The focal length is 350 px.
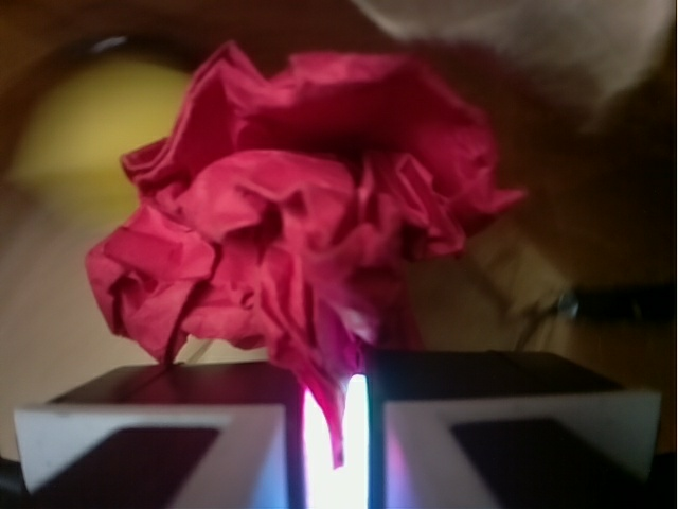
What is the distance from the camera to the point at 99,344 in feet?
0.38

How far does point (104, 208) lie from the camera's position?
0.410 feet

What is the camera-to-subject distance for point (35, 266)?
0.12 meters

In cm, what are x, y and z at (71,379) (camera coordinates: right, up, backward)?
(-8.5, -4.0, -11.2)

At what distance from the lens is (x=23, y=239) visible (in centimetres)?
11.8

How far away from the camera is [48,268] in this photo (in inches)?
4.81

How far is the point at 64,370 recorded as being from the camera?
0.11 meters

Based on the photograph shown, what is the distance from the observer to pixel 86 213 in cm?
12.5

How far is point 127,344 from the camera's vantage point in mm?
115

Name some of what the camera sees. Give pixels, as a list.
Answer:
- red paper [308, 234]
